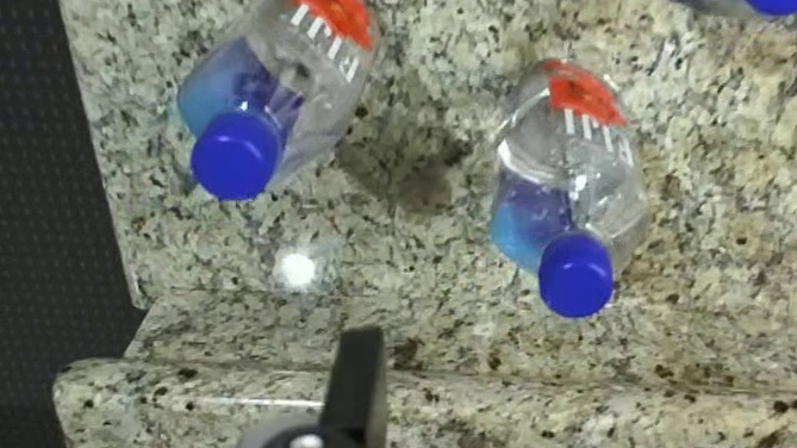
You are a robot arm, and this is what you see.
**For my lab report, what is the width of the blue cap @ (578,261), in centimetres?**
2.9 centimeters.

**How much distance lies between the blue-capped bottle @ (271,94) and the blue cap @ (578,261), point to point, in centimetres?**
14.0 centimeters.

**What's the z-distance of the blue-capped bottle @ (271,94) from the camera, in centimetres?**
35.1 centimeters.

